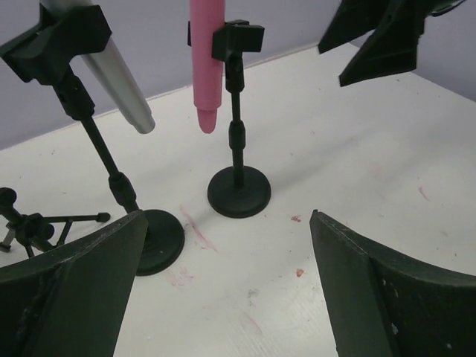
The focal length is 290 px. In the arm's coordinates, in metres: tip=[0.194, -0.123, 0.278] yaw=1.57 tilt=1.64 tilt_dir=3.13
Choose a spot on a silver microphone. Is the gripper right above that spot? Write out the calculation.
Silver microphone: at (108, 66)
Spot straight below the gripper: (241, 353)
Gap right in the image ~ -0.117 m
Gap up in the image ~ 0.178 m
Image right, in the arm's axes = (cos(yaw), sin(yaw)) = (cos(1.57), sin(1.57)) = (0.001, 1.000)
Image up, in the arm's axes = (-sin(yaw), cos(yaw)) = (-1.000, 0.001)
Move = gap right * image right + gap up * image up = -0.117 * (0.001, 1.000) + 0.178 * (-1.000, 0.001) = (-0.178, -0.117) m
Target = tip + move = (0.194, -0.123) + (-0.178, -0.117) = (0.016, -0.240) m
Length of the move = sqrt((-0.178)**2 + (-0.117)**2) = 0.213 m
Lined up (within 0.02 m)? 0.213 >= 0.02, so no
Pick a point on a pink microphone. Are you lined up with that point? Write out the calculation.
Pink microphone: at (207, 13)
Spot straight below the gripper: (241, 353)
Gap right in the image ~ -0.022 m
Gap up in the image ~ 0.208 m
Image right, in the arm's axes = (cos(yaw), sin(yaw)) = (cos(1.57), sin(1.57)) = (0.001, 1.000)
Image up, in the arm's axes = (-sin(yaw), cos(yaw)) = (-1.000, 0.001)
Move = gap right * image right + gap up * image up = -0.022 * (0.001, 1.000) + 0.208 * (-1.000, 0.001) = (-0.208, -0.022) m
Target = tip + move = (0.194, -0.123) + (-0.208, -0.022) = (-0.014, -0.145) m
Length of the move = sqrt((-0.208)**2 + (-0.022)**2) = 0.209 m
Lined up (within 0.02 m)? 0.209 >= 0.02, so no
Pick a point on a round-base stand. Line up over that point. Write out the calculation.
Round-base stand: at (164, 243)
Spot straight below the gripper: (241, 353)
Gap right in the image ~ -0.112 m
Gap up in the image ~ 0.142 m
Image right, in the arm's axes = (cos(yaw), sin(yaw)) = (cos(1.57), sin(1.57)) = (0.001, 1.000)
Image up, in the arm's axes = (-sin(yaw), cos(yaw)) = (-1.000, 0.001)
Move = gap right * image right + gap up * image up = -0.112 * (0.001, 1.000) + 0.142 * (-1.000, 0.001) = (-0.142, -0.112) m
Target = tip + move = (0.194, -0.123) + (-0.142, -0.112) = (0.052, -0.235) m
Length of the move = sqrt((-0.142)**2 + (-0.112)**2) = 0.181 m
Lined up to begin with (within 0.02 m)? 0.181 >= 0.02, so no
